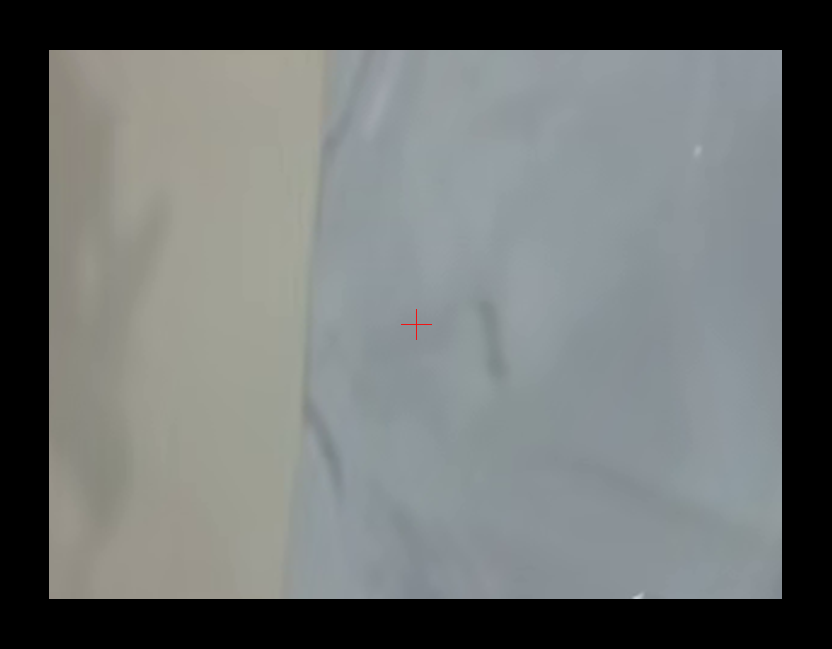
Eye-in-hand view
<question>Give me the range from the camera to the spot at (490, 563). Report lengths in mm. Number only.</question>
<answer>246</answer>
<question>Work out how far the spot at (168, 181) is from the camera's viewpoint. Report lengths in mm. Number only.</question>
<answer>374</answer>
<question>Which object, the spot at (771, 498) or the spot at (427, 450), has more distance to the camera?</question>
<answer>spot at (427, 450)</answer>
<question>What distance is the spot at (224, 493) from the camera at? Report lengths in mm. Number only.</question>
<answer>338</answer>
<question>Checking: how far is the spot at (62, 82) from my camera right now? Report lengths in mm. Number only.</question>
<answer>439</answer>
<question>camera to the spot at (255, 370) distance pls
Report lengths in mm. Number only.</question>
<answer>329</answer>
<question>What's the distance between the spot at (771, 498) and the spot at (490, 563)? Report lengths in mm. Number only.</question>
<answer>64</answer>
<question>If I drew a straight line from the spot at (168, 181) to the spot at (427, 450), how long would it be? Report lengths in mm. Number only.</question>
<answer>140</answer>
